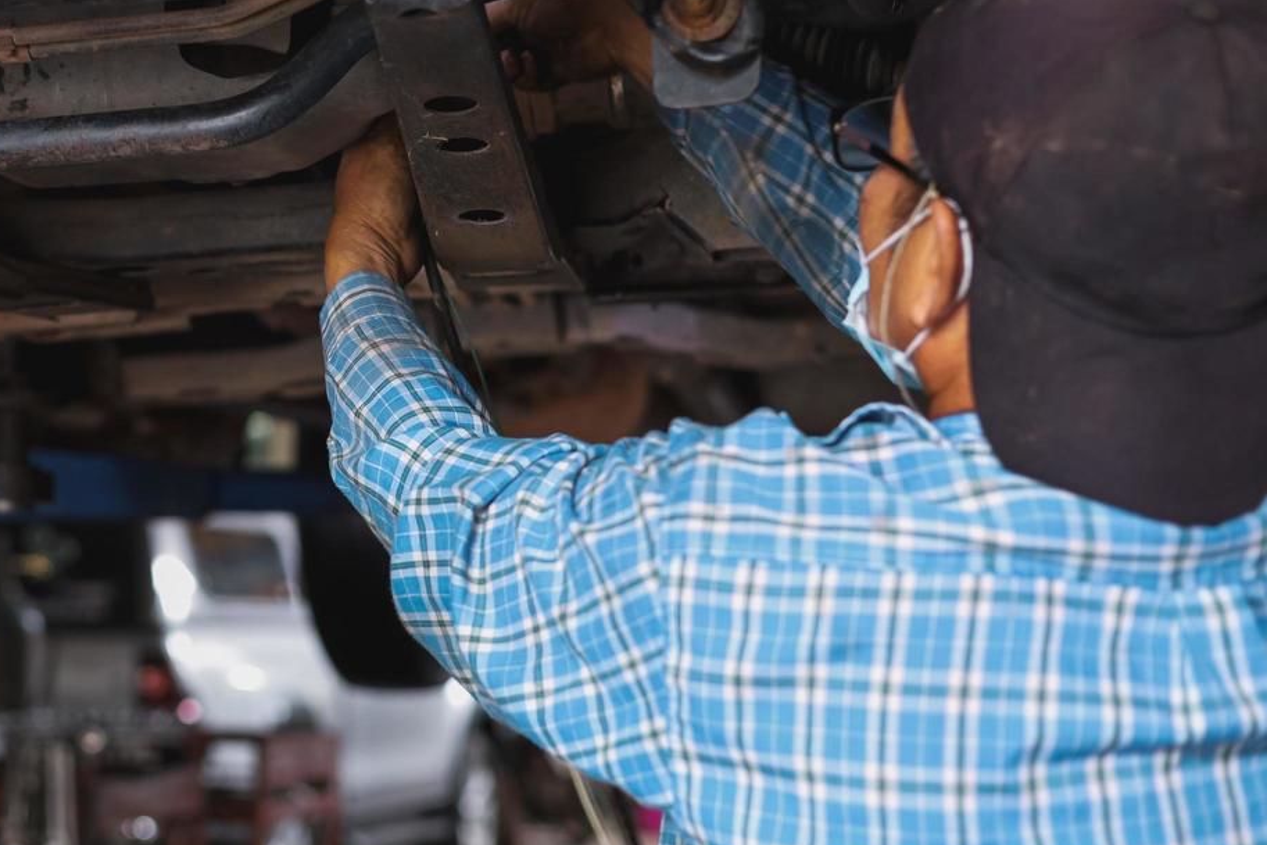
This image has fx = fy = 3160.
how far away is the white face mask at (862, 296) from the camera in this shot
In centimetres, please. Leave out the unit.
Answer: 190
